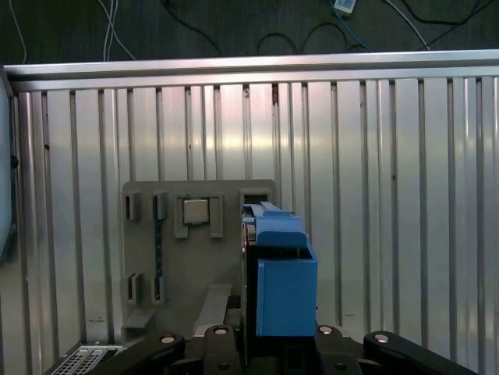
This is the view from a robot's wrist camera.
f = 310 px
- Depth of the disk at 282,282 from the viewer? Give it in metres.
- 0.104 m
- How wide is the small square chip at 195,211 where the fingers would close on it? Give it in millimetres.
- 33 mm
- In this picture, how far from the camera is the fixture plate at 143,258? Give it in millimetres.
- 418 mm
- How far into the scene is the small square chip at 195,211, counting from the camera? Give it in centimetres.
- 40.8 cm
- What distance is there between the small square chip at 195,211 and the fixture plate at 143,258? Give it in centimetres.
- 9.7 cm
